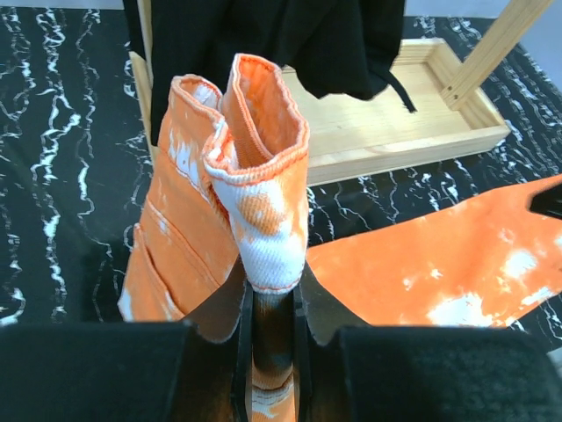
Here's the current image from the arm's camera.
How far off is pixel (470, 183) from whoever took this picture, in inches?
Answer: 22.2 in
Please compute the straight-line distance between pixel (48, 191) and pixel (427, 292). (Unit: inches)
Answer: 19.4 in
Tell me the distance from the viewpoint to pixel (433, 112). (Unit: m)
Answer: 0.622 m
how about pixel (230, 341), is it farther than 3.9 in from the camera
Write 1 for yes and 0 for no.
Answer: 0
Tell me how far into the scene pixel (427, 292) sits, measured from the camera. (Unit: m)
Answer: 0.445 m
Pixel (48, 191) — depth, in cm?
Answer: 41.1 cm
